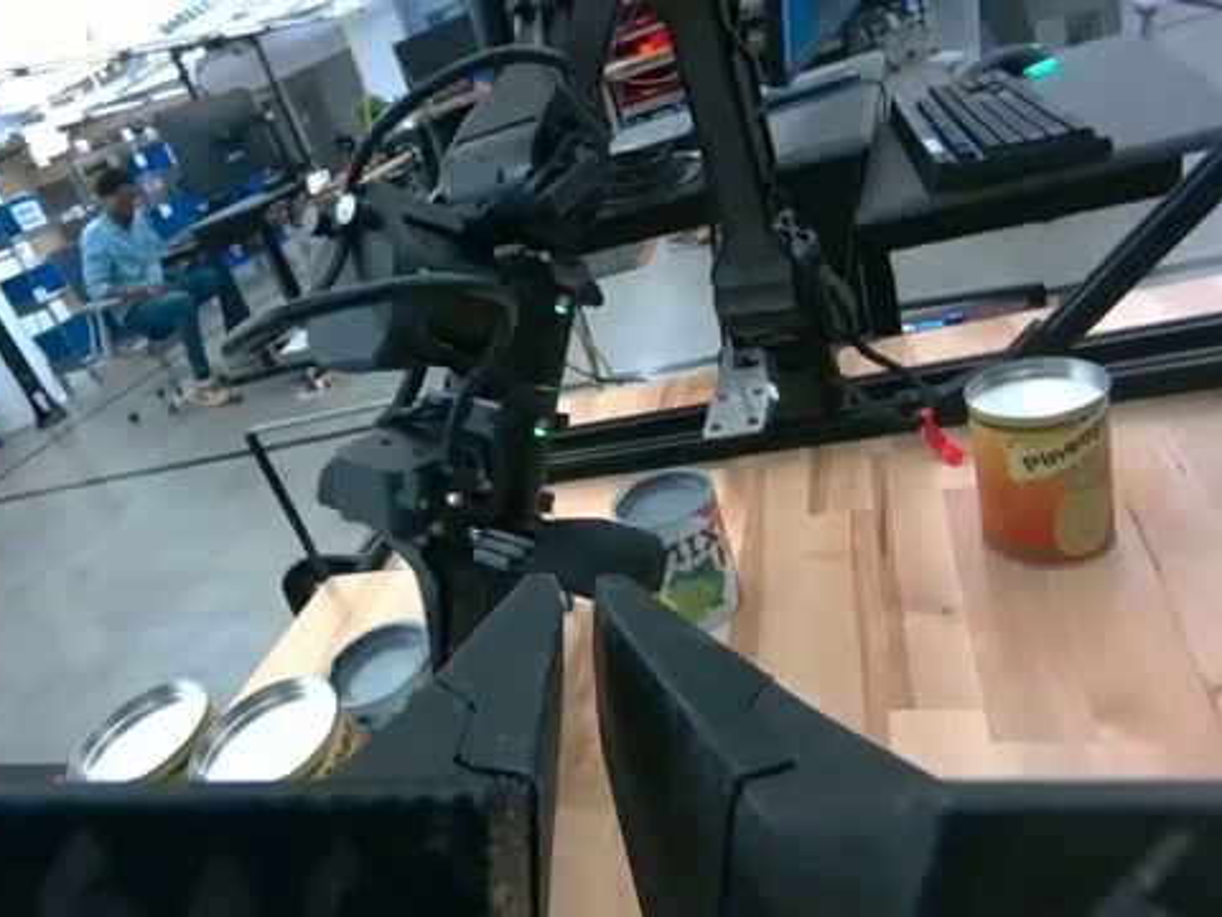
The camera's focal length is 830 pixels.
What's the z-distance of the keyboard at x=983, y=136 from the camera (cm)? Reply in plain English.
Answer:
Relative to the camera, the keyboard at x=983, y=136 sits at a depth of 91.2 centimeters.
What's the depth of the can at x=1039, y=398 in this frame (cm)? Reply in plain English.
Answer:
Seen from the camera, the can at x=1039, y=398 lies at a depth of 44.7 centimeters.
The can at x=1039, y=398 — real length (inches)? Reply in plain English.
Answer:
Tip to tip, the can at x=1039, y=398 measures about 4.6 inches.
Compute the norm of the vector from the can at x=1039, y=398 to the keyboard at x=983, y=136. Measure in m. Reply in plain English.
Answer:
The 3D distance between the can at x=1039, y=398 and the keyboard at x=983, y=136 comes to 0.622 meters.
